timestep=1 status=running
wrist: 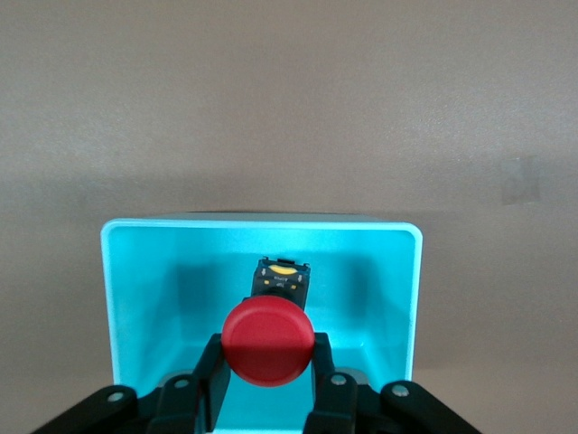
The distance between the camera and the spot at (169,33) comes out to 20 cm.
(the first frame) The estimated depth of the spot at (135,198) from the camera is 22 cm.
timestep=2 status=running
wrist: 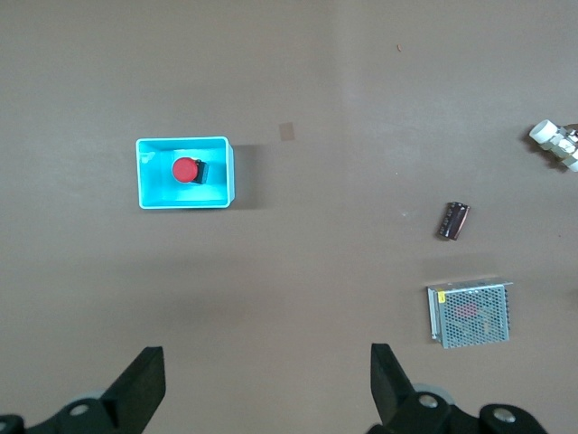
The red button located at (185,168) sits 53 cm from the camera.
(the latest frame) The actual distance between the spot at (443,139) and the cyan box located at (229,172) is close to 36 cm.
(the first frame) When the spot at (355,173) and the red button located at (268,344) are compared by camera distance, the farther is the spot at (355,173).
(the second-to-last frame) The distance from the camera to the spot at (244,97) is 21 cm.
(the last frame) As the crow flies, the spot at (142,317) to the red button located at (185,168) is 30 cm.
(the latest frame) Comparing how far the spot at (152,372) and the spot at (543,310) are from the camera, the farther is the spot at (543,310).
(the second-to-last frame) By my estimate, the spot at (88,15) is 20 cm from the camera.
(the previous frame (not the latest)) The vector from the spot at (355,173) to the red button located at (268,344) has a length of 12 cm.
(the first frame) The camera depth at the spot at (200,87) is 21 cm.
